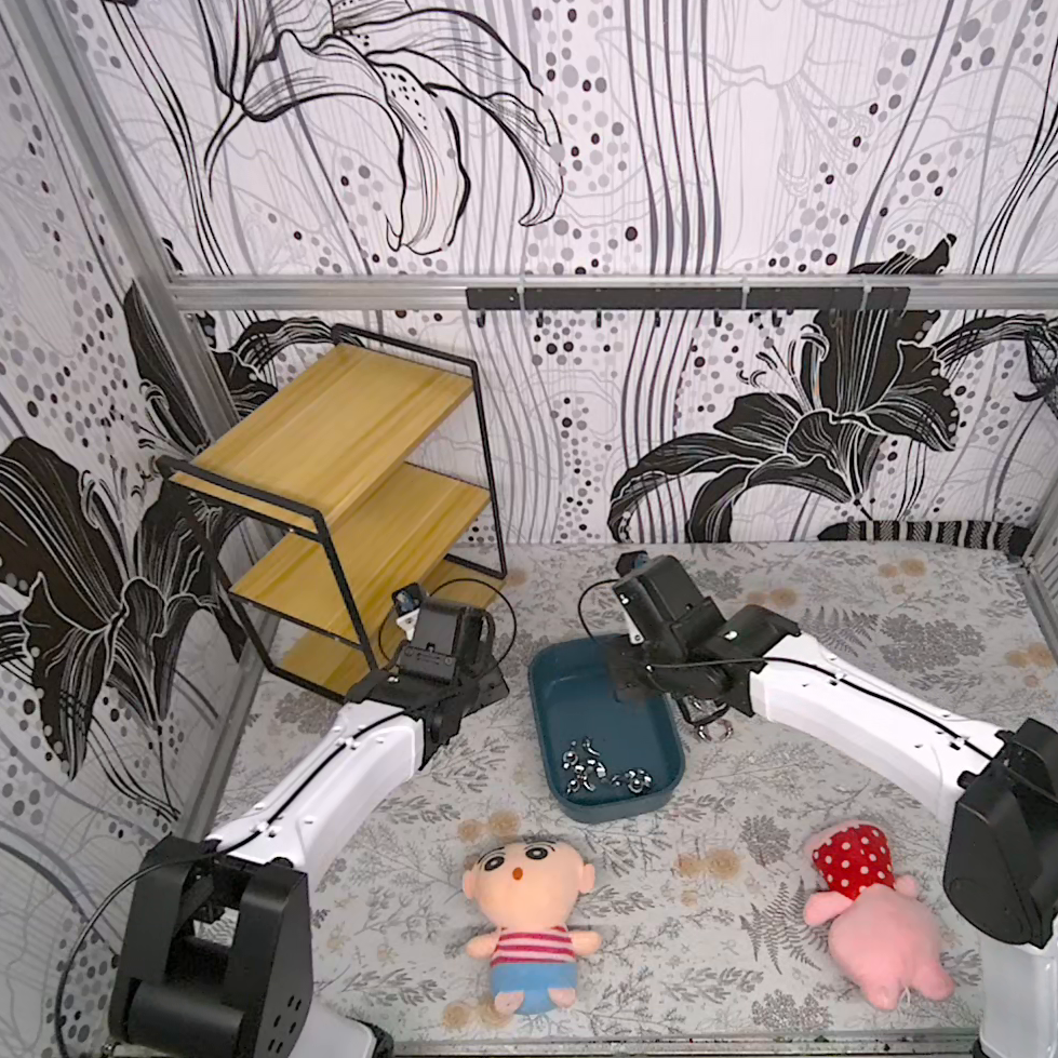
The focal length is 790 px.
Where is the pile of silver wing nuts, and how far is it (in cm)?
(584, 771), 97.9 cm
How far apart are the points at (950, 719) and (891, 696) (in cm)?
4.1
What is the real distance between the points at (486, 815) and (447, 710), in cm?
35.2
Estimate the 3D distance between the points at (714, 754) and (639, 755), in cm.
9.7
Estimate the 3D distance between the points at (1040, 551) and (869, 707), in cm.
86.6
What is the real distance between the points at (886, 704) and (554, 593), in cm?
69.0
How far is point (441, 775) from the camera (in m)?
0.991
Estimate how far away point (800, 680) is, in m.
0.594
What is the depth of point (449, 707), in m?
0.645
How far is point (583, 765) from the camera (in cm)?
98.3
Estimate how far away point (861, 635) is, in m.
1.126
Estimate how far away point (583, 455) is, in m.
1.152
